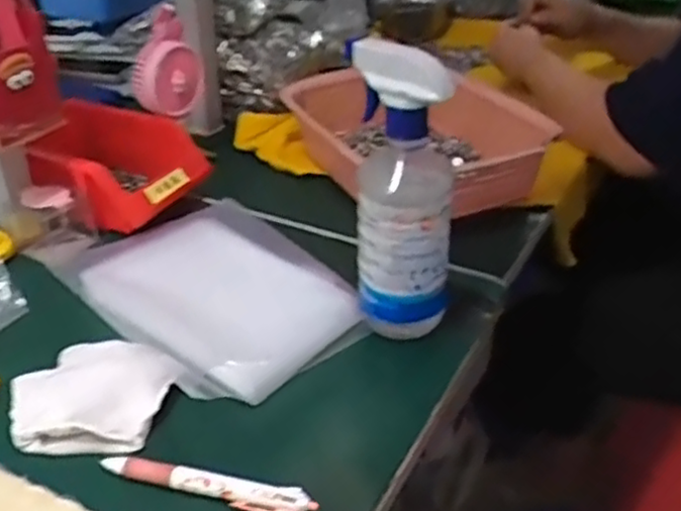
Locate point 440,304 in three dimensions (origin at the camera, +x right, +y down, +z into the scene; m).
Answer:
(0.081, 0.040, 0.588)

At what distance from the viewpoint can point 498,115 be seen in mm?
796

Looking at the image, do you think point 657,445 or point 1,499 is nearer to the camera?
point 1,499

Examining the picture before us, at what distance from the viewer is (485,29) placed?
3.969 feet

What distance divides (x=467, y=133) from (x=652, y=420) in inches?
18.85

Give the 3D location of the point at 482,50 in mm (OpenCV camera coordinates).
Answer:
(234, -337, 1192)

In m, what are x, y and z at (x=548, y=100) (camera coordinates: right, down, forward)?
(0.289, -0.216, 1.009)

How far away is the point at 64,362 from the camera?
0.537m

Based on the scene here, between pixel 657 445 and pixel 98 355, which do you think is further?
pixel 657 445

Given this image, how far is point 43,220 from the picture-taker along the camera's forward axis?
0.665 m

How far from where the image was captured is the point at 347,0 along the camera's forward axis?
1167 mm

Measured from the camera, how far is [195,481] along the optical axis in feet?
1.474

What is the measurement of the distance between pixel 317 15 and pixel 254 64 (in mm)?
343

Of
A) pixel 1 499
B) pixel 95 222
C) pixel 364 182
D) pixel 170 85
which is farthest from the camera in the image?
pixel 170 85

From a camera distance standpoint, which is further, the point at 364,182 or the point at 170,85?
the point at 170,85

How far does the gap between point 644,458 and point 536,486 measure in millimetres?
190

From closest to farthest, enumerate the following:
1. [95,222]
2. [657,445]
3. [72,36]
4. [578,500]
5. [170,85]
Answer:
[95,222], [170,85], [657,445], [578,500], [72,36]

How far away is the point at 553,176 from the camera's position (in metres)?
0.794

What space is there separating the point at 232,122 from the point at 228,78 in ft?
0.184

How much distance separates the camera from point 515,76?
42.41 inches

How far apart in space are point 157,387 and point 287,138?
434mm

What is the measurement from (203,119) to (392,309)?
470mm

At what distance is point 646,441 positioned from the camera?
40.41 inches
